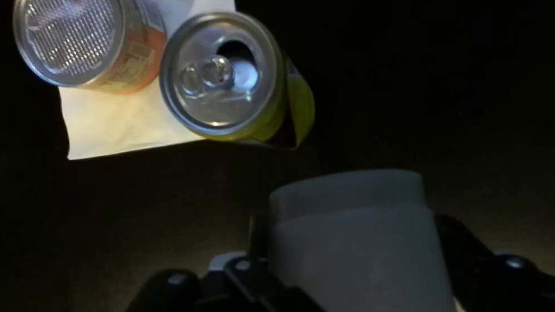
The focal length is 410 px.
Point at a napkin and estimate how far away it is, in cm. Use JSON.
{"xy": [117, 123], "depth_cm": 36.5}
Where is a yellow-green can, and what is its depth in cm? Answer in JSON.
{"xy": [237, 92], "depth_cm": 18.5}
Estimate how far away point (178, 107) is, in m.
0.19
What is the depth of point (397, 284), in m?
0.13
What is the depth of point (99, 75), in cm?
29.5
